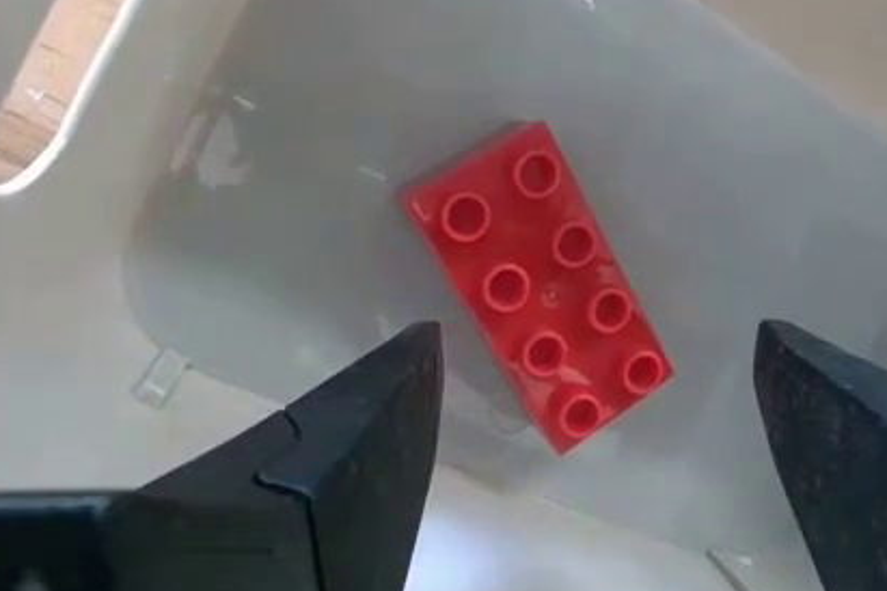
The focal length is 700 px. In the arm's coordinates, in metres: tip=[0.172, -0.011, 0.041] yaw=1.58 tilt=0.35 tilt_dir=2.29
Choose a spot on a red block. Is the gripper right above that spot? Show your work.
Red block: at (499, 210)
Spot straight below the gripper: (540, 295)
Error right in the image: about -0.008 m
Error up in the image: about 0.018 m
Image right, in the arm's axes = (cos(yaw), sin(yaw)) = (cos(1.58), sin(1.58)) = (-0.009, 1.000)
Image up, in the arm's axes = (-sin(yaw), cos(yaw)) = (-1.000, -0.009)
Move = error right * image right + error up * image up = -0.008 * (-0.009, 1.000) + 0.018 * (-1.000, -0.009) = (-0.018, -0.008) m
Goal = tip + move = (0.172, -0.011) + (-0.018, -0.008) = (0.154, -0.019) m
Distance to move = sqrt((-0.018)^2 + (-0.008)^2) = 0.01970 m
Lined up (within 0.02 m)? 0.01970 < 0.02, so yes
